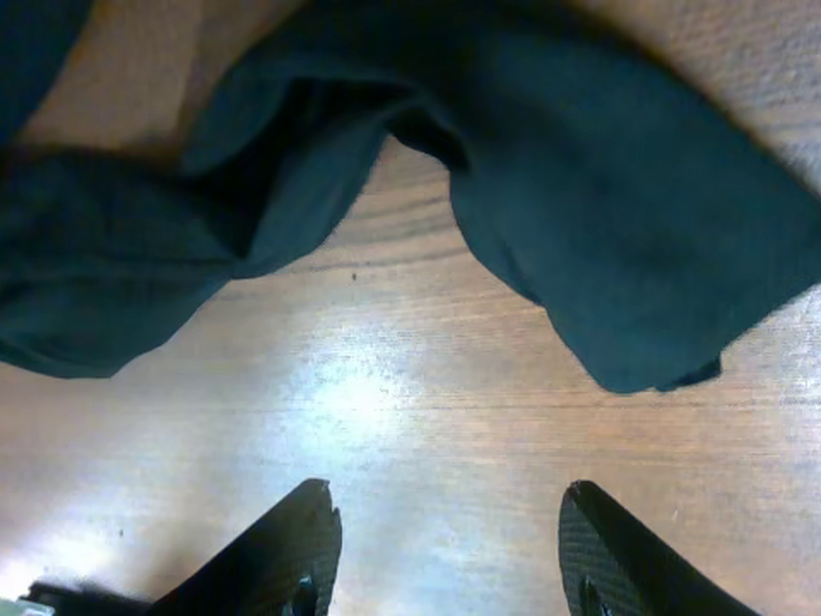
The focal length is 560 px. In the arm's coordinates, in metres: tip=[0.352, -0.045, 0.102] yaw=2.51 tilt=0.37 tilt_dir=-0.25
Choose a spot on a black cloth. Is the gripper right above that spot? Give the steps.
Black cloth: pixel (635, 216)
Where the gripper would land: (557, 255)
Gap right in the image ≈ 0.021 m
Gap up in the image ≈ 0.015 m
Image right, in the arm's axes = (cos(yaw), sin(yaw)) = (cos(2.51), sin(2.51)) = (-0.807, 0.590)
Image up, in the arm's axes = (-sin(yaw), cos(yaw)) = (-0.590, -0.807)
Move = gap right × image right + gap up × image up = 0.021 × (-0.807, 0.590) + 0.015 × (-0.590, -0.807) = (-0.026, 0.000) m
New position = tip + move = (0.352, -0.045) + (-0.026, 0.000) = (0.326, -0.045) m
Length of the move = √((-0.026)² + 0.000²) = 0.026 m
Lined up (within 0.02 m)? 0.026 ≥ 0.02, so no
